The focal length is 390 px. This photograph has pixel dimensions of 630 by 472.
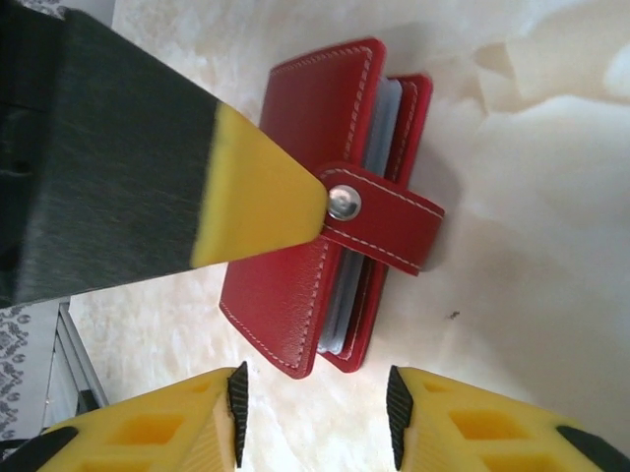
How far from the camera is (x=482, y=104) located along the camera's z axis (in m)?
0.111

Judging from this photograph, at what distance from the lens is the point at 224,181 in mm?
80

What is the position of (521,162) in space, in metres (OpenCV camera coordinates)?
(0.055, -0.021, 0.102)

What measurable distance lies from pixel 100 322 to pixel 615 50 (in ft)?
1.440

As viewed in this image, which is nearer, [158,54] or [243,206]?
[243,206]

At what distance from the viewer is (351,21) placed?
0.154 m

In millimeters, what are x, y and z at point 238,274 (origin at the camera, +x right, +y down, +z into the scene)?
(-31, 14, 157)

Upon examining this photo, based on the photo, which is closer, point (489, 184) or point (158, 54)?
point (489, 184)

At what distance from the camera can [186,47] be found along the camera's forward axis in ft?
0.926

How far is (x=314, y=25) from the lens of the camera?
0.171 meters

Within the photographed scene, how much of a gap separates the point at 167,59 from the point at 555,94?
298mm

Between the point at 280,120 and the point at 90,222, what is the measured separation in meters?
0.086

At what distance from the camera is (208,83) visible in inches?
9.78

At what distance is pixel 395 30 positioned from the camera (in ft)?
0.449

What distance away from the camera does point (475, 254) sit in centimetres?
10.9

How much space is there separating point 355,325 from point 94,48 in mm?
105

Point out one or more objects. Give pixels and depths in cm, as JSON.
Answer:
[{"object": "wallet", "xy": [285, 297], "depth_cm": 12.7}]

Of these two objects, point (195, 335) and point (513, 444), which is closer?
point (513, 444)
